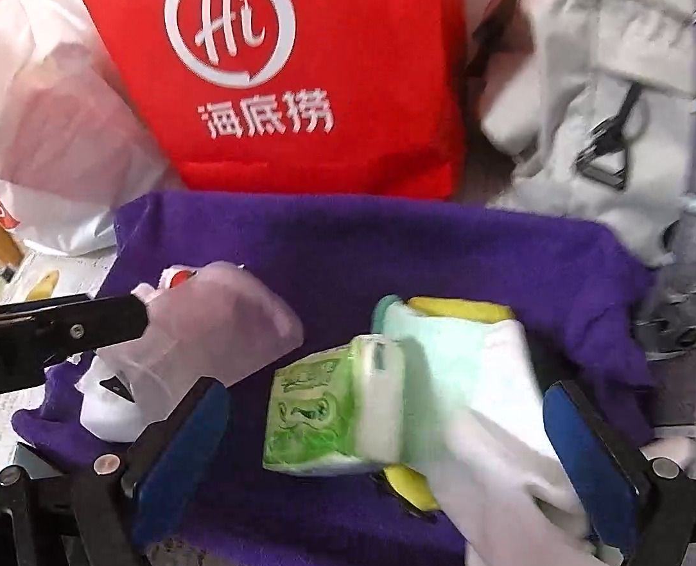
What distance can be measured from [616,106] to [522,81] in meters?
0.059

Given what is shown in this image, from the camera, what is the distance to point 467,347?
0.492ft

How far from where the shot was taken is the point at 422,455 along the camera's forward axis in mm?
143

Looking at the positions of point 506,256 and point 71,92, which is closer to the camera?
point 506,256

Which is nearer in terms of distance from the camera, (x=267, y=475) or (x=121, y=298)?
(x=121, y=298)

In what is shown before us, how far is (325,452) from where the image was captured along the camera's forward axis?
0.482ft

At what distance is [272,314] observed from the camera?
0.752 ft

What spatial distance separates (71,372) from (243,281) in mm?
142

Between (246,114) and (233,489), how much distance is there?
0.217 meters

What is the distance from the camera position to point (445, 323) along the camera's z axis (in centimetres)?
16.1

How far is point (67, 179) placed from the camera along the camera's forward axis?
25.2 cm

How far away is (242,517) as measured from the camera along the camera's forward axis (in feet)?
0.541

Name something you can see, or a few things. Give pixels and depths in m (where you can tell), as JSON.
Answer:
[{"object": "translucent plastic bag", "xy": [212, 342], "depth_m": 0.209}, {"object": "yellow sponge", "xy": [462, 310]}, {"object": "red paper bag", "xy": [282, 27], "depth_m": 0.171}, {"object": "green tissue pack", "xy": [327, 406], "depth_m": 0.154}, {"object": "purple towel", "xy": [379, 246], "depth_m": 0.242}, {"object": "grey backpack", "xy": [591, 92], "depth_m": 0.164}]

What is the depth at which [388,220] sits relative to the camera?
234 millimetres

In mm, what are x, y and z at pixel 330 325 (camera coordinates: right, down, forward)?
(-10, 25, 231)

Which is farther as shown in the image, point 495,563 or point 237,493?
point 237,493

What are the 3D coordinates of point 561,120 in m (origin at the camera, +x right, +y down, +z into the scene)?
(0.119, -0.092, 0.186)

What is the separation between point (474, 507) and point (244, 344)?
149 millimetres
